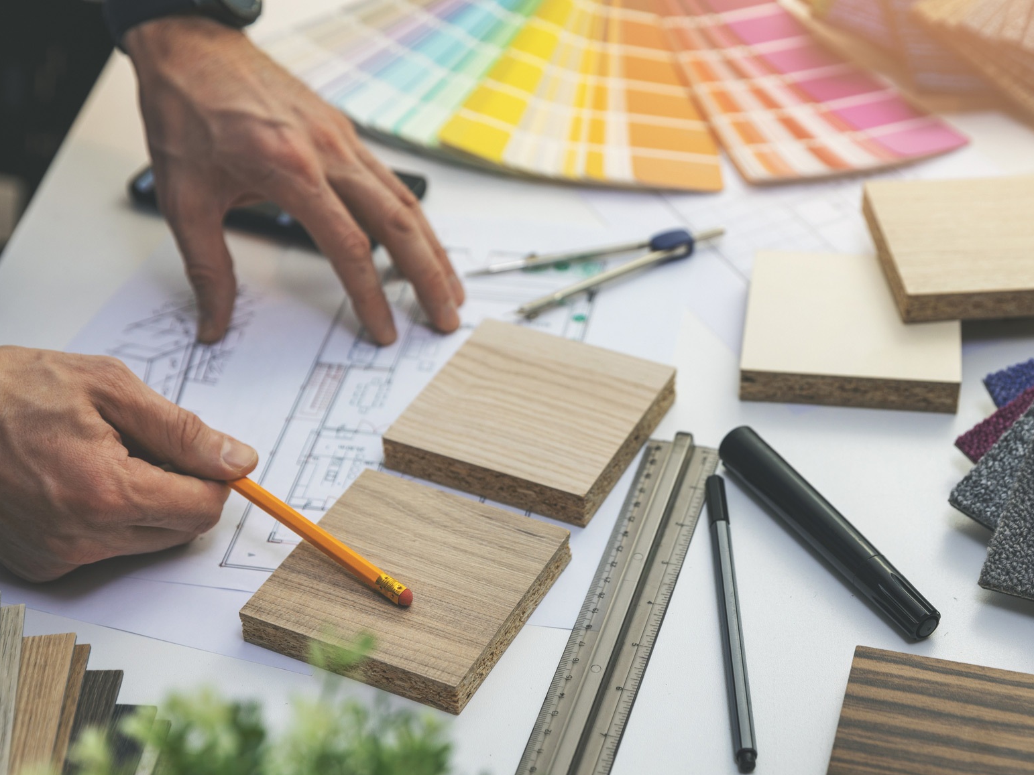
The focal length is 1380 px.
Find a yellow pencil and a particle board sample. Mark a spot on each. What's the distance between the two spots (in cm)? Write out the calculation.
Yellow pencil: at (324, 541), depth ≈ 56.9 cm
Particle board sample: at (442, 579), depth ≈ 56.3 cm
Difference across the image ≈ 5.1 cm
Depth difference = 56.9 − 56.3 = 0.6 cm
Straight-line distance = √(difference across the image² + depth difference²) = √(5.1² + 0.6²) = 5.1 cm
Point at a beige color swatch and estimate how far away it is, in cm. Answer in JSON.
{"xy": [840, 338], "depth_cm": 66.4}
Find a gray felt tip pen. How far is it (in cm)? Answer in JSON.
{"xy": [731, 629], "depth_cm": 55.4}
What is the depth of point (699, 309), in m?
0.721
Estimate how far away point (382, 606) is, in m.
0.554
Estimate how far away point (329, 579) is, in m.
0.566
